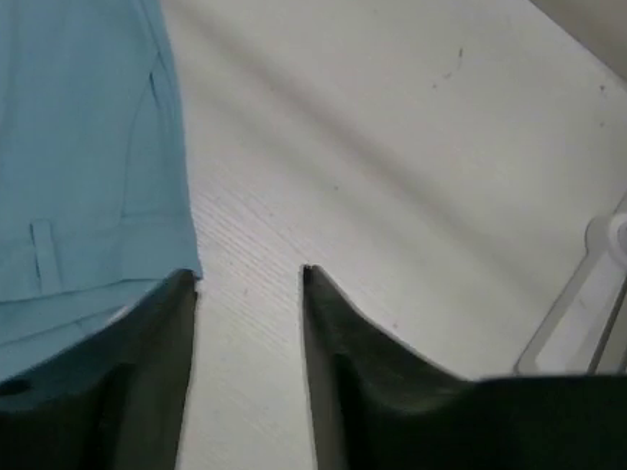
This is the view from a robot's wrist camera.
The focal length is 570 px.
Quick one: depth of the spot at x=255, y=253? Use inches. around 17in
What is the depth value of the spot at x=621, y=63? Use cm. around 65cm
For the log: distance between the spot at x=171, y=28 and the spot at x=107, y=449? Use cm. around 44cm
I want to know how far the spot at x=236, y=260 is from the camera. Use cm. around 44cm
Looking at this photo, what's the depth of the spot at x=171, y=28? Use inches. around 18in
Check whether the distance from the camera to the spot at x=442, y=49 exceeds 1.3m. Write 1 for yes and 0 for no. 0
